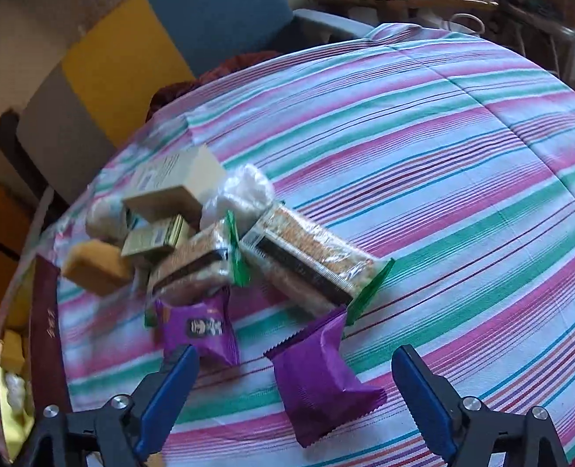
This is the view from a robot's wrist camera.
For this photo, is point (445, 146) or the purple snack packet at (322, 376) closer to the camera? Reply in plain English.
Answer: Should be the purple snack packet at (322, 376).
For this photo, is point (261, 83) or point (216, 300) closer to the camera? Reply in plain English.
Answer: Should be point (216, 300).
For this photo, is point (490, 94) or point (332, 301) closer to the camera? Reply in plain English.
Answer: Should be point (332, 301).
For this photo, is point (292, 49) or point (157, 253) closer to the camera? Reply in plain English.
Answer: Should be point (157, 253).
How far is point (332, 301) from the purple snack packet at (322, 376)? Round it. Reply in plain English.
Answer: 5 cm
